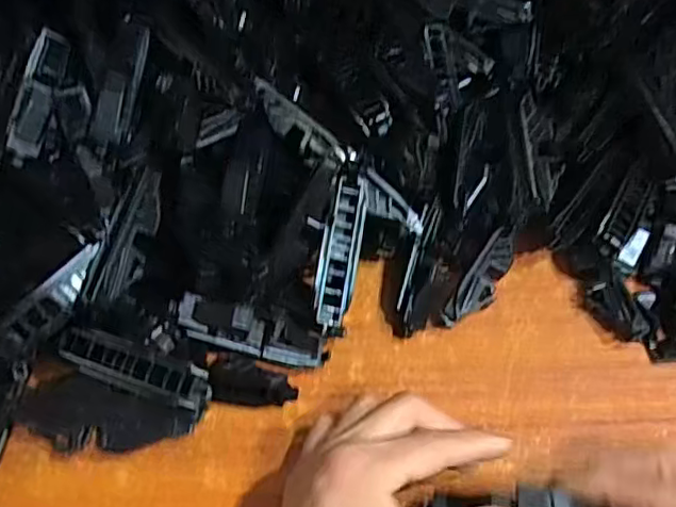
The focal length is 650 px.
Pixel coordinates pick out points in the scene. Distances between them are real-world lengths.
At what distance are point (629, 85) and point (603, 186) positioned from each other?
0.06 meters

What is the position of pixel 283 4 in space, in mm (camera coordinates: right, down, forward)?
(-32, -145, 380)

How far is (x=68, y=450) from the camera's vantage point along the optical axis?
0.991 feet

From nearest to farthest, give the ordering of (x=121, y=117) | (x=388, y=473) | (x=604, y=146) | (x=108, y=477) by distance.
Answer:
(x=388, y=473)
(x=108, y=477)
(x=121, y=117)
(x=604, y=146)

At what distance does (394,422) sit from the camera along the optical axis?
0.891ft

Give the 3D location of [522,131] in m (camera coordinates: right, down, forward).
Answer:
(0.106, -0.070, 0.375)

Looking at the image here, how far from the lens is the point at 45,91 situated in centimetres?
33.7

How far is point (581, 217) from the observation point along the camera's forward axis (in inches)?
14.07

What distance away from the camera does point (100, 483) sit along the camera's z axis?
0.964ft

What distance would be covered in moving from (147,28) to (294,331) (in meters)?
0.18

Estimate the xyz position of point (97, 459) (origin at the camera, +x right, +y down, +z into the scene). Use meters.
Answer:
(-0.110, 0.094, 0.299)

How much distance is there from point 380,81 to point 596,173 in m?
0.13

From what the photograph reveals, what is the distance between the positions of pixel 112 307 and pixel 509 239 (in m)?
0.21

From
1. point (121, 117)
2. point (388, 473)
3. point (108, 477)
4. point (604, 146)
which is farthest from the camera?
point (604, 146)

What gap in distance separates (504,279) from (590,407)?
3.20 inches

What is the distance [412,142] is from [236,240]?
0.383 ft

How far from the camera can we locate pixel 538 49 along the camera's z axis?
0.37 m

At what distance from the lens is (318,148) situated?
0.33 meters

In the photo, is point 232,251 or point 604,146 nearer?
point 232,251

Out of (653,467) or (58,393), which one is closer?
(653,467)

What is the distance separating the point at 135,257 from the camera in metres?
0.30

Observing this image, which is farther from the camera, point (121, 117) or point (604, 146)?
point (604, 146)

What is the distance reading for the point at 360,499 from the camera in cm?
23.5
